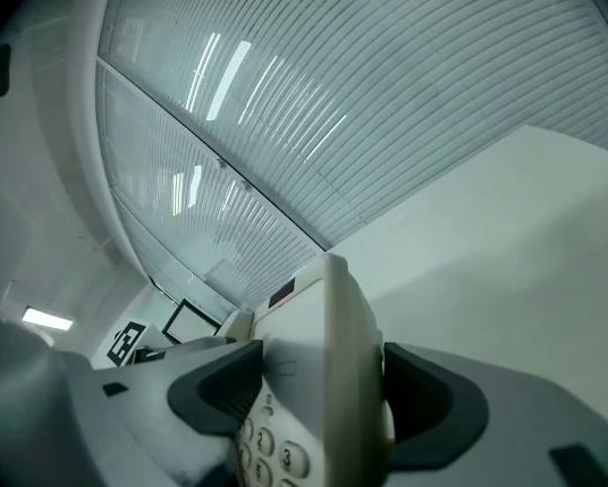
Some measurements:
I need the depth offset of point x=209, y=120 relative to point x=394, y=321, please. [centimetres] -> 26.7
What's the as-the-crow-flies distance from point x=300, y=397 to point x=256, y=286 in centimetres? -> 90.1
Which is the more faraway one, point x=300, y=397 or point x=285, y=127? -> point x=285, y=127
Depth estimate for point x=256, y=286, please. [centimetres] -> 90.5
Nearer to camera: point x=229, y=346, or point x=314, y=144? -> point x=229, y=346
